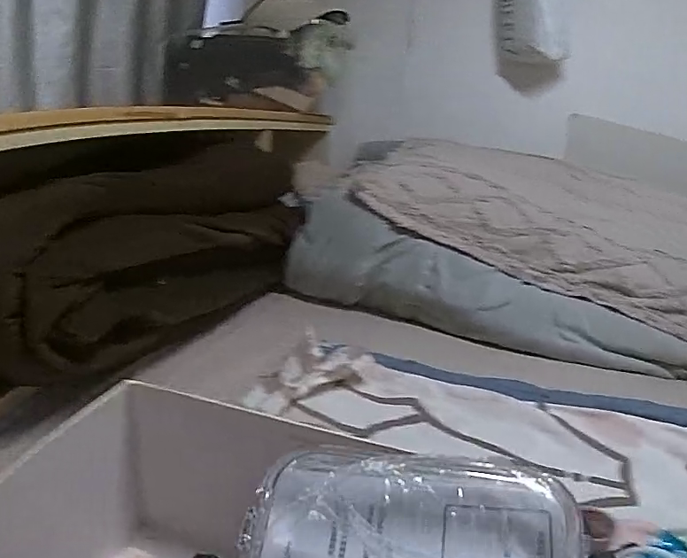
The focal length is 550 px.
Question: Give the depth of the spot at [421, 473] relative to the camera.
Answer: 0.119 meters

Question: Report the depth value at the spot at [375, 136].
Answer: 1.308 meters

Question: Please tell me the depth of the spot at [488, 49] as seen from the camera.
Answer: 1.178 meters

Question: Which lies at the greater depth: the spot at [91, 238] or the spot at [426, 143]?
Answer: The spot at [426, 143]

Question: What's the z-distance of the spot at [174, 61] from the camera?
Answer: 1.150 meters

